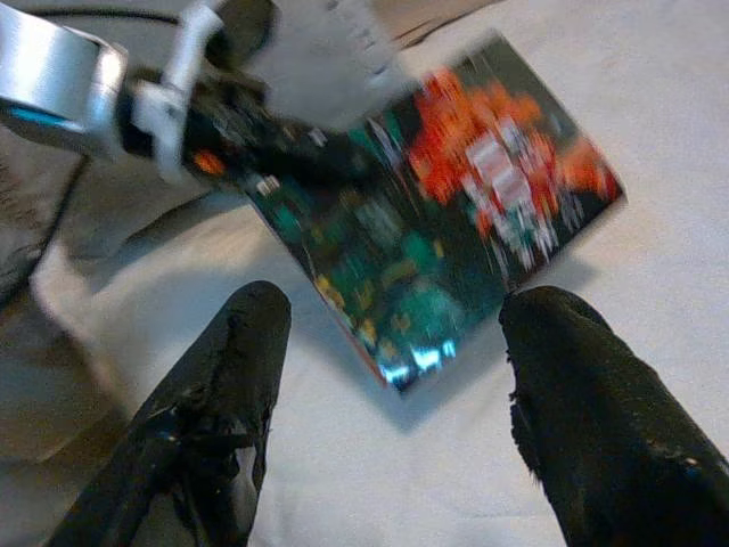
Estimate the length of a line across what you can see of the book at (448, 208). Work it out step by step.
Physical size ≈ 13.8 cm
Opposite edges: (379, 111), (506, 290)
Apparent size = √((506 − 379)² + (290 − 111)²) = 219 px
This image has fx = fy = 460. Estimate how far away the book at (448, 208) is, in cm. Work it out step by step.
Depth = focal length × physical size ÷ apparent size = 460 × 13.8 ÷ 219 = 29.0 cm
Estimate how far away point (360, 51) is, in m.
0.462
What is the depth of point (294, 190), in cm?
27.1
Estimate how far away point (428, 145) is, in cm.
29.4
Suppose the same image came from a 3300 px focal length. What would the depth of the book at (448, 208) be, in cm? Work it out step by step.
Depth = focal length × physical size ÷ apparent size = 3300 × 13.8 ÷ 219 = 207.9 cm
